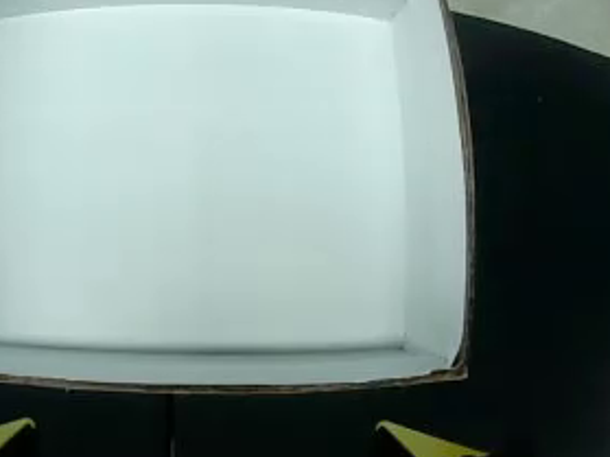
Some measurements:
> How far away does the point at (427, 211) sit from the point where this was shot? [centimetres] Tell me briefly.
About 34.0 cm from the camera.
> What's the camera's distance to the point at (322, 88)? [centimetres] Tell me briefly.
It's 37.4 cm away.
> Depth of the point at (232, 416) from the viewer? [centimetres] Tell me briefly.
Approximately 34.1 cm.
> What's the distance from my viewpoint to the point at (254, 108)? [centimetres] Tell me briefly.
Roughly 36.0 cm.
> I want to know how far the point at (182, 278) is from the camera. [centimetres] Tell me briefly.
About 33.8 cm from the camera.
